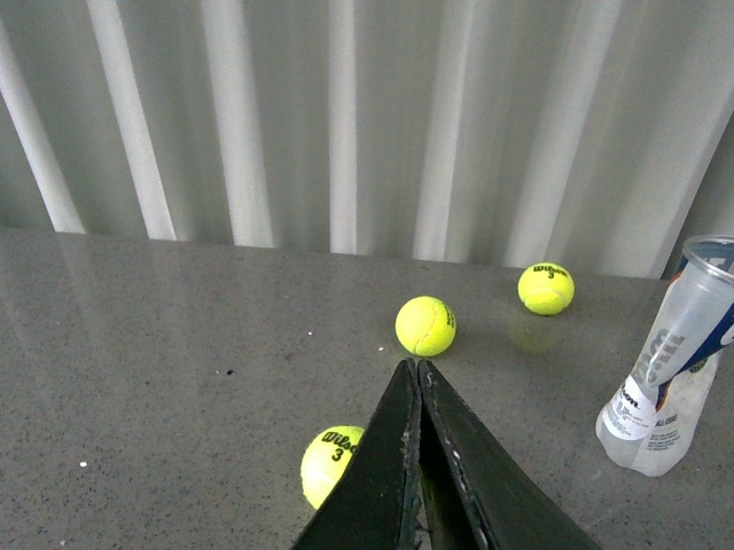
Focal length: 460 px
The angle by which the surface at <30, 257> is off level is 0 deg.
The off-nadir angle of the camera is 60 deg.
